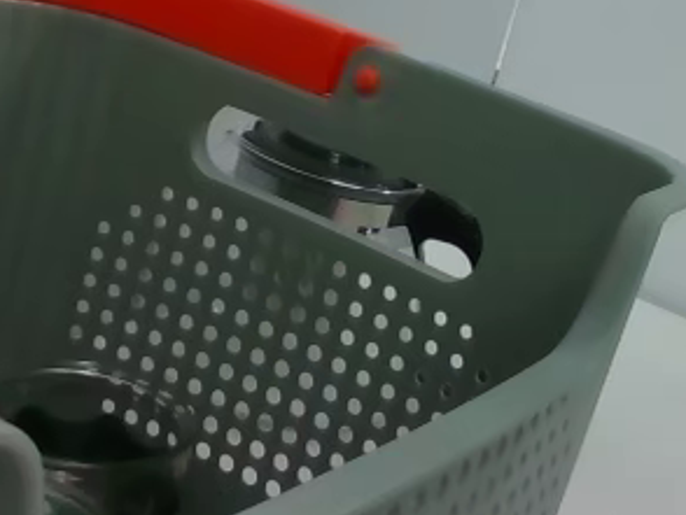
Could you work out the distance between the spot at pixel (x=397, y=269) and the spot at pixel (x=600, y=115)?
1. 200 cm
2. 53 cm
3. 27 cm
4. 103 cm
2. 53 cm

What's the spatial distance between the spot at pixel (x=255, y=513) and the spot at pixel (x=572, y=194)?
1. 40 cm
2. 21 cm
2. 21 cm

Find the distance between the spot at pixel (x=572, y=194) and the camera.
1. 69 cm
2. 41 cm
2. 41 cm

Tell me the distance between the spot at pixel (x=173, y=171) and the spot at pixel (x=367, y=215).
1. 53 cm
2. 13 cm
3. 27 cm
2. 13 cm

